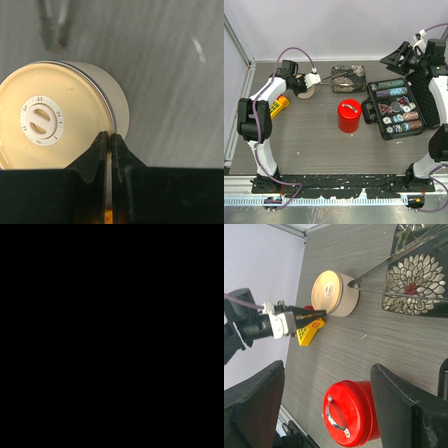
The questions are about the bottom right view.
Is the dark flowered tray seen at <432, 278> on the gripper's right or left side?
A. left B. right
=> B
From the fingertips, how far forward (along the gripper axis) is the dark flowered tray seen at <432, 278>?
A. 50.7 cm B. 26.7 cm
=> B
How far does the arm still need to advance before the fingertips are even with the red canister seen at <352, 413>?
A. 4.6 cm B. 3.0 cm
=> A
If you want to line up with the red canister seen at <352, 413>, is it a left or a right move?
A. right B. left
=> A
